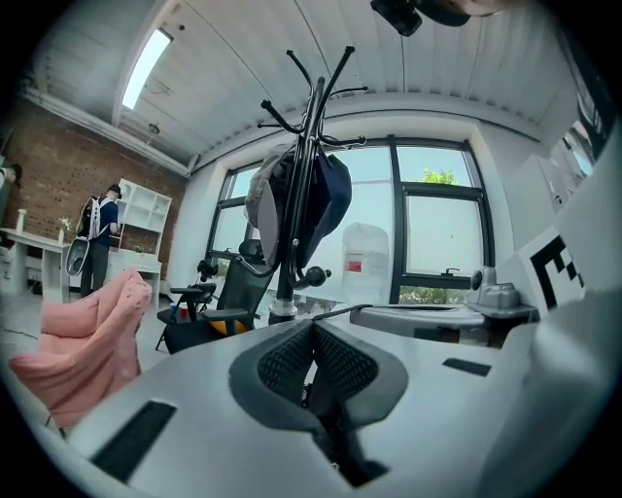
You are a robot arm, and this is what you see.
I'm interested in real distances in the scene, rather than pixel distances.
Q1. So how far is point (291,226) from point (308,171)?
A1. Straight line: 0.120 m.

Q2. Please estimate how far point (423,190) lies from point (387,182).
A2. It comes to 0.352 m.

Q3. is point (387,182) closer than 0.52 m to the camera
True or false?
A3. False

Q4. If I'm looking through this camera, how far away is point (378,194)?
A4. About 1.302 m from the camera.

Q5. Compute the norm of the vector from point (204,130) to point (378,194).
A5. I'd say 2.744 m.

